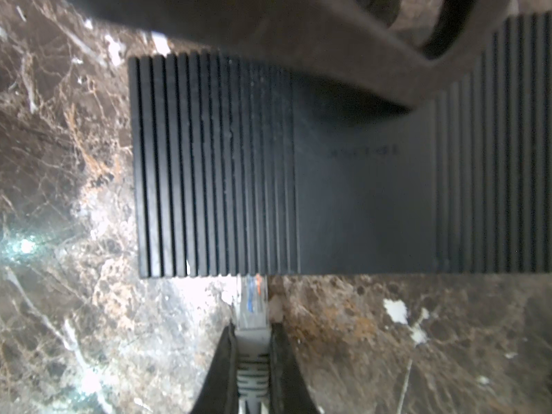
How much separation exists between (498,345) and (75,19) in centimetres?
21.6

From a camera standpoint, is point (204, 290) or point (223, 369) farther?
point (204, 290)

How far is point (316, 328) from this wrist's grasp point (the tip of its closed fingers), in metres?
0.027

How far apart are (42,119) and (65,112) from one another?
0.012 meters

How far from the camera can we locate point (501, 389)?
99 mm

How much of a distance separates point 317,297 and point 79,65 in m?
0.141

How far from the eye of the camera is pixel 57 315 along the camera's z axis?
0.100 m

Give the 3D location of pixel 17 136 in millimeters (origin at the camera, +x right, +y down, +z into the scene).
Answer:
(-120, -31, 97)

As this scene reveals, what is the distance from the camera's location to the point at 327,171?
0.069m

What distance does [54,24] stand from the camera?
0.094 metres

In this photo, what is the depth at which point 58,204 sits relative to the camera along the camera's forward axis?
98 millimetres

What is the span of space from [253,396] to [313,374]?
0.146 feet

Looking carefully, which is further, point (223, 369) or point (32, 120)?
point (32, 120)

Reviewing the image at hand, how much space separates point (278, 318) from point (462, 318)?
0.072m

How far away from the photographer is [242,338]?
0.269ft

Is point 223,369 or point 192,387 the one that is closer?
point 223,369

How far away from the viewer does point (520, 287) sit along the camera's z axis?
0.098m

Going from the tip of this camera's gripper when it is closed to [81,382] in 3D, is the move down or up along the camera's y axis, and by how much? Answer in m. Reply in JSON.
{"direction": "down", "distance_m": 0.028}

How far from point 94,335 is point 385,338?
12.8 cm

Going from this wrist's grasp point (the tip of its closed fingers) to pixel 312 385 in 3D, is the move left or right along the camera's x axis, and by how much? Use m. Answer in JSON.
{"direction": "right", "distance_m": 0.025}

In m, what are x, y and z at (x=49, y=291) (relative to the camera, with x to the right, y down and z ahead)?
(-0.107, 0.037, 0.100)

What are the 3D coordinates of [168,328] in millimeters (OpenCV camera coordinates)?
(-48, 50, 99)

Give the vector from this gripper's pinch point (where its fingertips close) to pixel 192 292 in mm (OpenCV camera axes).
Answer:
(-27, -15, 4)

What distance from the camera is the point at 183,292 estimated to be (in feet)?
0.324

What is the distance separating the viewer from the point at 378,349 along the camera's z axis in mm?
99
